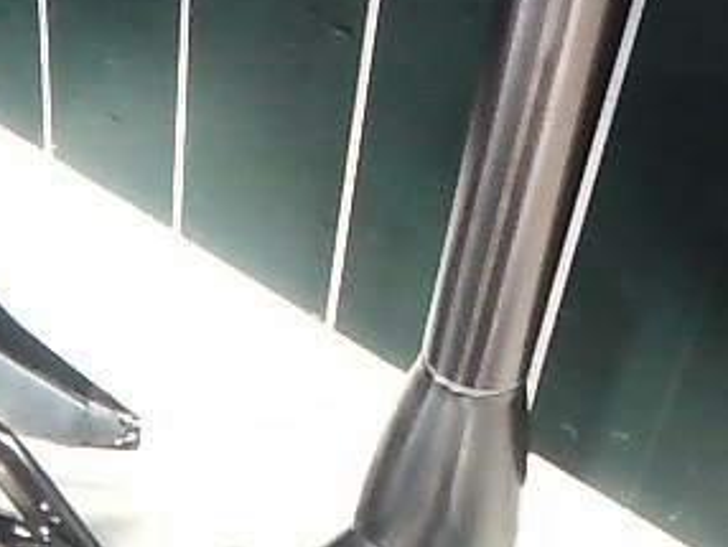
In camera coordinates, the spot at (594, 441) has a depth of 35.4 cm.
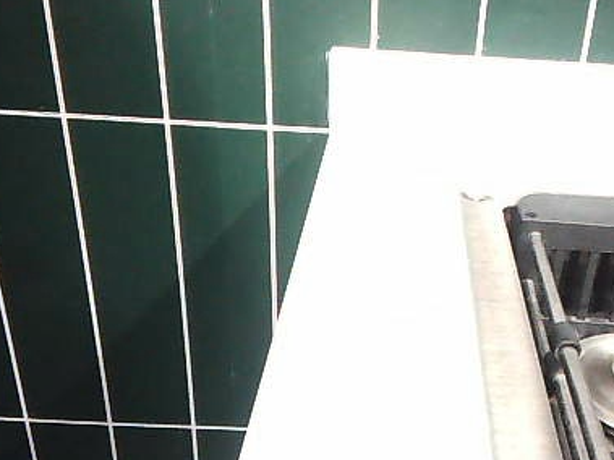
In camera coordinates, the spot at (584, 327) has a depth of 43.0 cm.
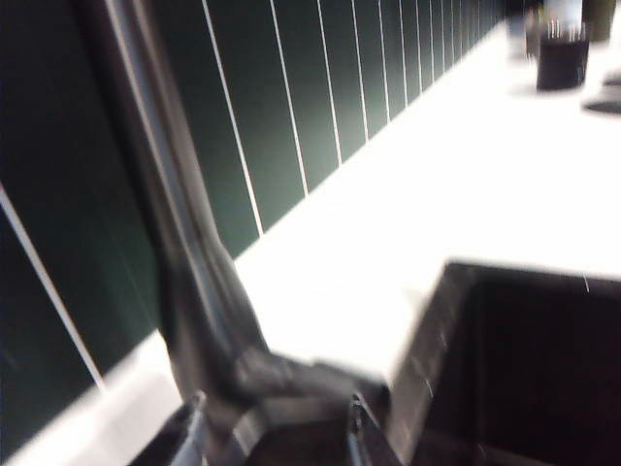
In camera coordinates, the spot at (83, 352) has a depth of 22.4 cm.
